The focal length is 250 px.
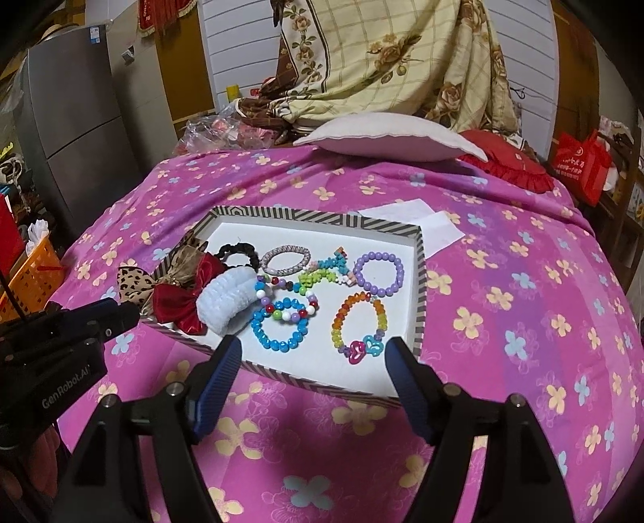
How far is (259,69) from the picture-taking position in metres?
0.857

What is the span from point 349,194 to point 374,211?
79 millimetres

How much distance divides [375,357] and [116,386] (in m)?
0.309

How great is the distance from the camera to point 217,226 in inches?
15.99

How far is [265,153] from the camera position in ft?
2.238

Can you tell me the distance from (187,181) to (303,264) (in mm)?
518

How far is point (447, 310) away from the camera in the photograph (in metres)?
0.252

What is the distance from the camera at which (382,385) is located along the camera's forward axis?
0.668ft

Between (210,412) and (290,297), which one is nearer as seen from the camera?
(210,412)

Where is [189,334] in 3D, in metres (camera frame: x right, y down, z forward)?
(-0.141, 0.069, 0.257)

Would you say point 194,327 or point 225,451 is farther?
point 194,327

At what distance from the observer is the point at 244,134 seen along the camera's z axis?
0.814 m

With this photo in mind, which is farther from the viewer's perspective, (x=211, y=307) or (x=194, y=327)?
(x=194, y=327)

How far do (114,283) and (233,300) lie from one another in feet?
0.968

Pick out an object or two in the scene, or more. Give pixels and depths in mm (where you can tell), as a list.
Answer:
- purple bracelet [378,274]
- red bow [181,302]: 262 mm
- white fluffy scrunchie [226,298]: 234 mm
- rainbow bracelet [358,322]
- striped-rim tray [421,282]: 247 mm
- blue bead bracelet [278,328]

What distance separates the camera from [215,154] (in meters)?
0.759

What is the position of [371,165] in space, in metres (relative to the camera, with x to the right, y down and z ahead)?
(0.138, -0.248, 0.507)

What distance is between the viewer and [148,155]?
4.417 ft
